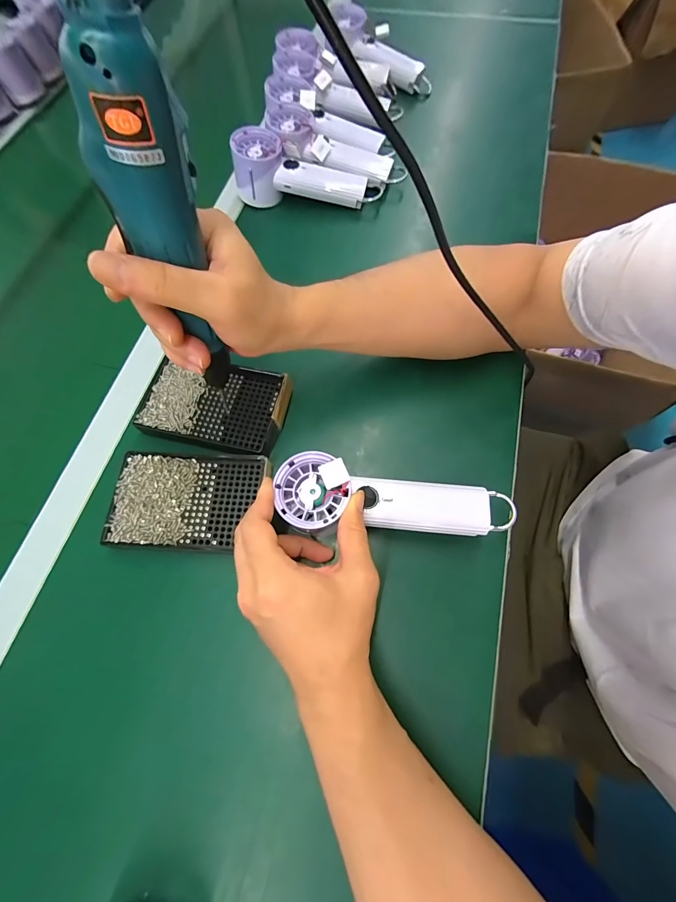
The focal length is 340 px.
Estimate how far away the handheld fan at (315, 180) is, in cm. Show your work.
Opposite edges: (233, 131), (374, 201)
Physical span ~ 20.5 cm
Span in pixels = sqrt((374 - 233)**2 + (201 - 131)**2) = 157 px
Distance from the camera = focal length * physical span / span in pixels = 340 * 20.5 / 157 = 44.4 cm
